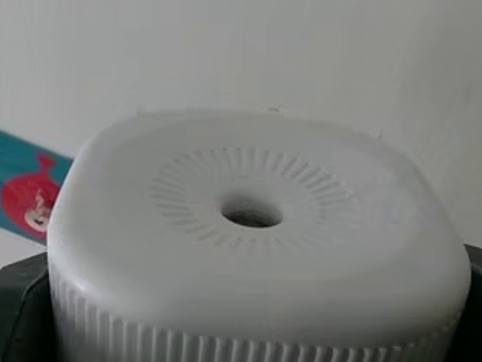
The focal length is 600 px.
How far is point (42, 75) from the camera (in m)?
0.237
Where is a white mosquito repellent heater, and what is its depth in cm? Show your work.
Position in the image: (258, 272)
Edges: (56, 312), (450, 334)
Apparent size = √((450 - 56)² + (334 - 312)²) = 395 px
True size ≈ 4.8 cm
Distance from the camera = focal length × true size / apparent size = 600 × 4.8 / 395 = 7.3 cm
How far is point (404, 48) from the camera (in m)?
0.191
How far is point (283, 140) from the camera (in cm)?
9.8
